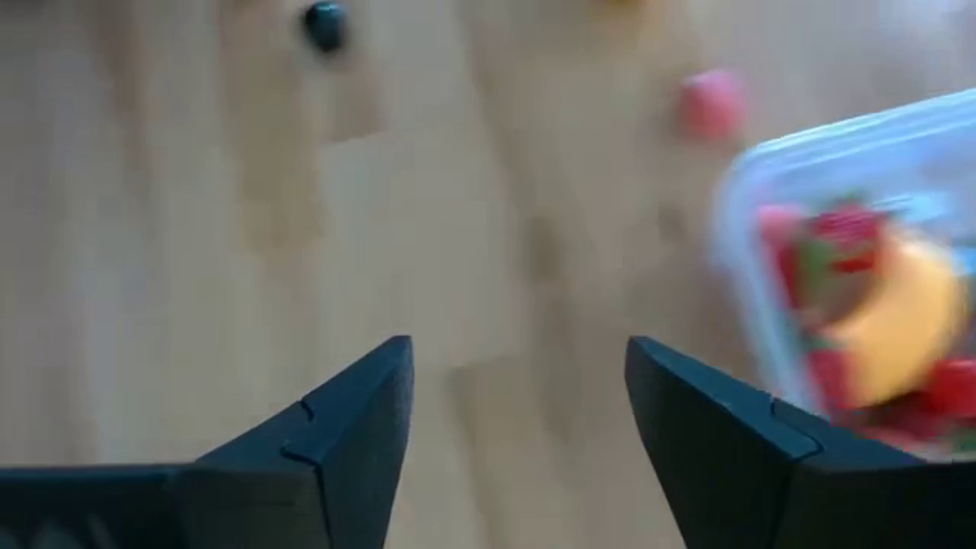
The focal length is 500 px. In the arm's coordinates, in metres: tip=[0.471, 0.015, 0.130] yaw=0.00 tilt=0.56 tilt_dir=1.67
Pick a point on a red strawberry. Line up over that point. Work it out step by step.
Red strawberry: pixel (950, 388)
Going straight down, the gripper lands at: (524, 365)
Offset right in the picture ≈ 0.174 m
Offset up in the picture ≈ -0.009 m
Picture right, in the arm's axes = (cos(yaw), sin(yaw)) = (cos(0.00), sin(0.00)) = (1.000, 0.000)
Picture up, in the arm's axes = (-sin(yaw), cos(yaw)) = (0.000, 1.000)
Move = offset right × picture right + offset up × picture up = 0.174 × (1.000, 0.000) + (-0.009) × (0.000, 1.000) = (0.174, -0.009) m
Target = tip + move = (0.471, 0.015) + (0.174, -0.009) = (0.645, 0.006) m
Distance to move = √(0.174² + (-0.009)²) = 0.174 m
Lined up before moving (within 0.02 m)? 0.174 ≥ 0.02, so no
